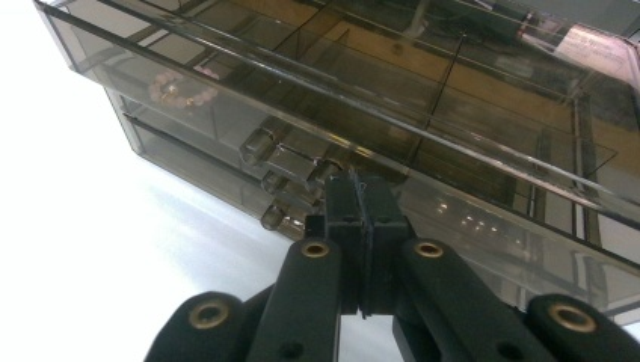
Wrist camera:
Query: Point [224, 216] is how far from the camera? (in centimetres) No need to be exact. Just the number.
Result: 19
Query: Point [104, 230] is how far from the camera? (in centimetres) No need to be exact. Just the number.
Result: 18
Query: Point [361, 234] is how far from the camera? (in centimetres) No need to be exact. Just the number.
Result: 8
